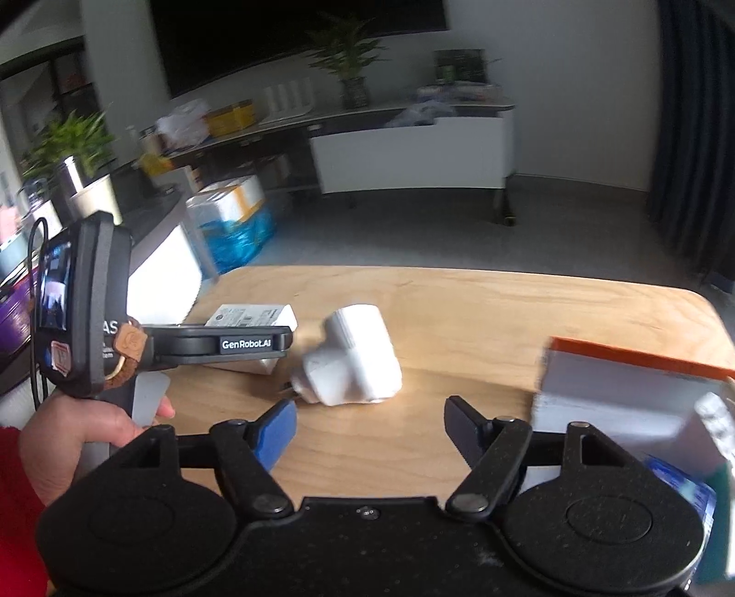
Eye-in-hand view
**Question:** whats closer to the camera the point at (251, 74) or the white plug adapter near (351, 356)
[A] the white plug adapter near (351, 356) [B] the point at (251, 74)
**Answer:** [A]

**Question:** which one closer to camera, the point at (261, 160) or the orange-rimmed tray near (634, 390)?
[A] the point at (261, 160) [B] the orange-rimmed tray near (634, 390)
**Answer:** [B]

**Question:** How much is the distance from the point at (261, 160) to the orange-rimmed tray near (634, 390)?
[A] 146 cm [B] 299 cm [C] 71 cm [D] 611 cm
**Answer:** [A]

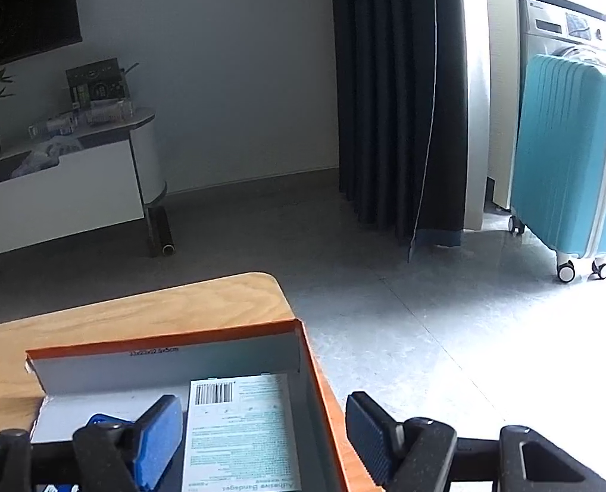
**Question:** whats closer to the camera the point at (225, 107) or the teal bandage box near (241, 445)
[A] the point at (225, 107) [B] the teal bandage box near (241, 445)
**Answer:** [B]

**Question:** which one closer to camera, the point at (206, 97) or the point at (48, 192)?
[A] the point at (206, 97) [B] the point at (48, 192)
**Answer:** [B]

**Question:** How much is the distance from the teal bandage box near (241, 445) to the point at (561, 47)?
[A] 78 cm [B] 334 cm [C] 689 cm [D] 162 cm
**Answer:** [D]

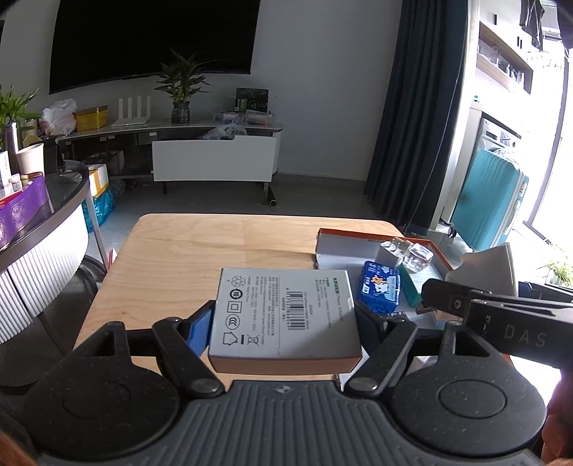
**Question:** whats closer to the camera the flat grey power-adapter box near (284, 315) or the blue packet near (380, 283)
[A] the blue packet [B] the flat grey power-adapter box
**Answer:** [B]

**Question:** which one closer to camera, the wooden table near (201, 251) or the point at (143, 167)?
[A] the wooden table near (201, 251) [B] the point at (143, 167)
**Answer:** [A]

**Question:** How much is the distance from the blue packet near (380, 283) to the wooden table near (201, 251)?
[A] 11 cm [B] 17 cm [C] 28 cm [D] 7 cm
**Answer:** [C]

